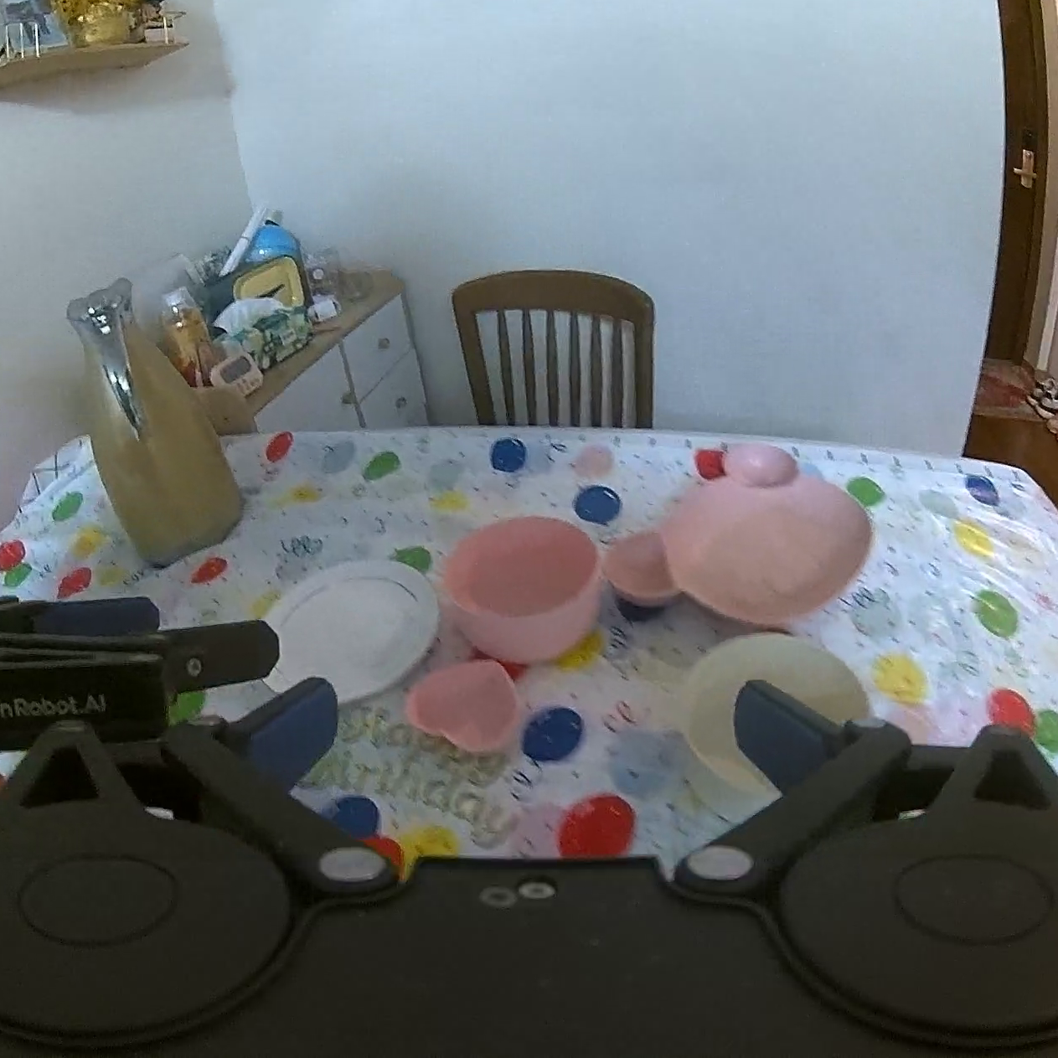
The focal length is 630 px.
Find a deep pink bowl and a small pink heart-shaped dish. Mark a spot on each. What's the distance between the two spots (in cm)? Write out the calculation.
Deep pink bowl: at (522, 589), depth ~ 46.9 cm
Small pink heart-shaped dish: at (461, 707), depth ~ 39.2 cm
Offset across the image ~ 8.1 cm
Depth offset = 46.9 - 39.2 = 7.7 cm
Total distance = sqrt(offset across the image**2 + depth offset**2) = sqrt(8.1**2 + 7.7**2) = 11.2 cm
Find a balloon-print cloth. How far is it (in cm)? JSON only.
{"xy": [971, 555], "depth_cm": 46.0}
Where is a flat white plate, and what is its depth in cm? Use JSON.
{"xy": [352, 627], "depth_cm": 48.1}
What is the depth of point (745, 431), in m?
1.340
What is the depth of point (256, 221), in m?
1.100
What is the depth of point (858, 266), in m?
1.051
